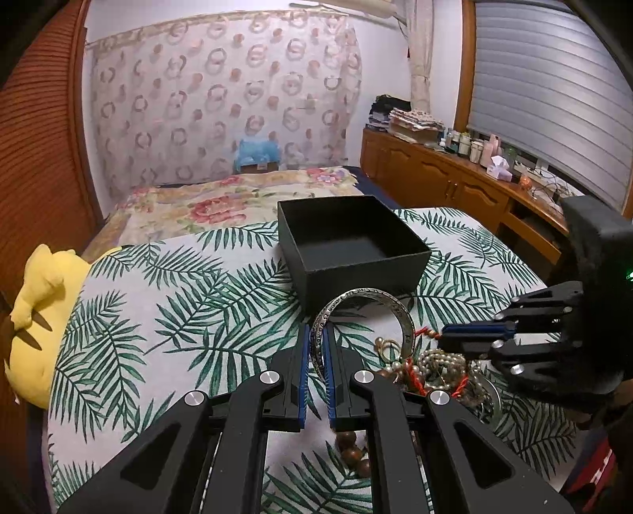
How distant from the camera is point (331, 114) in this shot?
5.933ft

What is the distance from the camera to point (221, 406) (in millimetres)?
71

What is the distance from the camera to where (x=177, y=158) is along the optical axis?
63.48 inches

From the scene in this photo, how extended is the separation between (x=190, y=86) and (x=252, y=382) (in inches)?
83.02

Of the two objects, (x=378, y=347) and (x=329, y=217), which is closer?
(x=378, y=347)

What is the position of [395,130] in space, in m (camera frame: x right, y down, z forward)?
(0.633, -1.114, 1.655)

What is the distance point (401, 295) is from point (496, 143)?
5.062 feet

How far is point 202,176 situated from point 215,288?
1.953 m

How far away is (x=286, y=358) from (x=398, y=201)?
76.56 inches

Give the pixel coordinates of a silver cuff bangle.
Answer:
[366, 305]

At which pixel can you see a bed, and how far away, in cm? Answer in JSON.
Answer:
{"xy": [237, 198], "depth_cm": 110.3}

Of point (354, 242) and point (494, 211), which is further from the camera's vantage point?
point (494, 211)

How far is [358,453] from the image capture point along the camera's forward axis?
123 millimetres

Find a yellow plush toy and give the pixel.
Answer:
[36, 316]

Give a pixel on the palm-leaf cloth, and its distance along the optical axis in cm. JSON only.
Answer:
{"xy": [178, 308], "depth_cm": 21.5}

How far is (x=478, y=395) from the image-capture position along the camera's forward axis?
0.477 ft

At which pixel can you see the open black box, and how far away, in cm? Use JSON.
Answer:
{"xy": [352, 245], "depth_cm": 31.1}

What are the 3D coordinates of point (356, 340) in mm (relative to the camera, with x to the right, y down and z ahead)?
(35, 62, 206)

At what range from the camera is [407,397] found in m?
0.073

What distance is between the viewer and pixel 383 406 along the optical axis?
6.4 centimetres

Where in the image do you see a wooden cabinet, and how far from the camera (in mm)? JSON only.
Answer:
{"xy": [458, 191], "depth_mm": 1239}

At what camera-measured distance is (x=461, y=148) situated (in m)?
1.402
